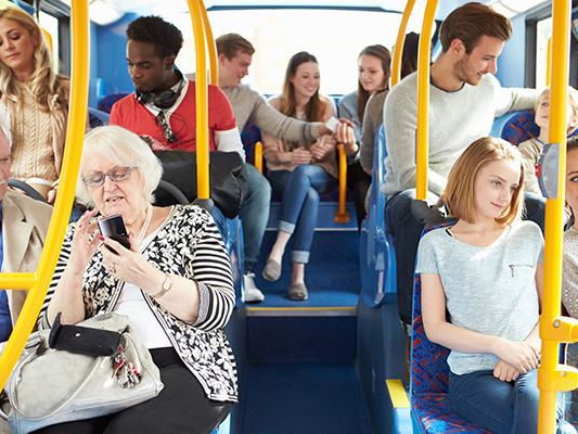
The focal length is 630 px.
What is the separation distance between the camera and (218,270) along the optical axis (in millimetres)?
1947

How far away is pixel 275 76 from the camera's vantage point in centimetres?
497

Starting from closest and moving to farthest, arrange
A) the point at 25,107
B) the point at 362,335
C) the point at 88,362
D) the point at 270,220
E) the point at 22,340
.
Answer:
the point at 22,340, the point at 88,362, the point at 25,107, the point at 362,335, the point at 270,220

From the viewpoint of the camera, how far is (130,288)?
1924 mm

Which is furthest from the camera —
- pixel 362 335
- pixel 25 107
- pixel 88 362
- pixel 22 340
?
pixel 362 335

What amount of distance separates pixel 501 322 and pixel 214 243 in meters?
0.90

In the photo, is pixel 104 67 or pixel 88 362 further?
pixel 104 67

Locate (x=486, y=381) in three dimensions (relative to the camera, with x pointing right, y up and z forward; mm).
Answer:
(564, -469, 1794)

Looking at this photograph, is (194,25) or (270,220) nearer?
(194,25)

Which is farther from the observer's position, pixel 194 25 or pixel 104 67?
pixel 104 67

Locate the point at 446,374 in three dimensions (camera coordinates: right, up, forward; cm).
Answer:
(50, -51, 202)

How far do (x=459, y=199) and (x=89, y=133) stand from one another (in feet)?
3.87

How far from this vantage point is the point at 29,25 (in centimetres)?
267

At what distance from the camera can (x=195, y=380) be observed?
5.90ft

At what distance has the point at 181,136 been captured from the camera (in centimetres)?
287

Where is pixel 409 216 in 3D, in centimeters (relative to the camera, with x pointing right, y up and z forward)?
(46, 0, 238)

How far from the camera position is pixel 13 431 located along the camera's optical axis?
154 centimetres

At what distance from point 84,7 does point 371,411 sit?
2320mm

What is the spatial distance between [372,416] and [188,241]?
148 cm

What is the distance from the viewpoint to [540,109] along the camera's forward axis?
2.76m

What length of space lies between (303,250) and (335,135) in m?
0.77

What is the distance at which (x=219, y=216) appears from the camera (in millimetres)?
2430

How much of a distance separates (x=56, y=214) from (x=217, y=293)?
706mm
